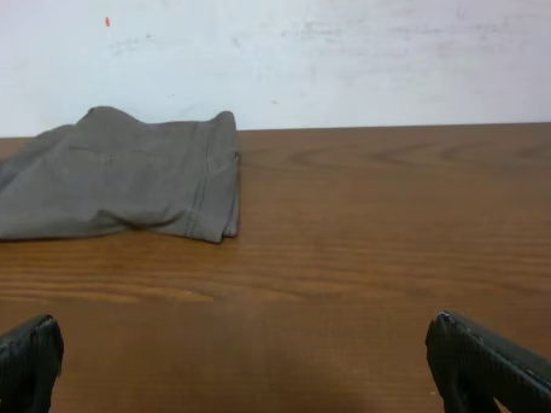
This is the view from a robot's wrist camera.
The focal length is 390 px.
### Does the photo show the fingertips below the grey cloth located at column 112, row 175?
yes

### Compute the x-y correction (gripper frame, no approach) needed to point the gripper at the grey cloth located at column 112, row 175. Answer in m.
0.149 m to the left, 0.100 m down

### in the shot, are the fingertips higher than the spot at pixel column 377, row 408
yes

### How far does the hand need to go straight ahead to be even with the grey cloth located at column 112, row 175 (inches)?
approx. 13.1 in

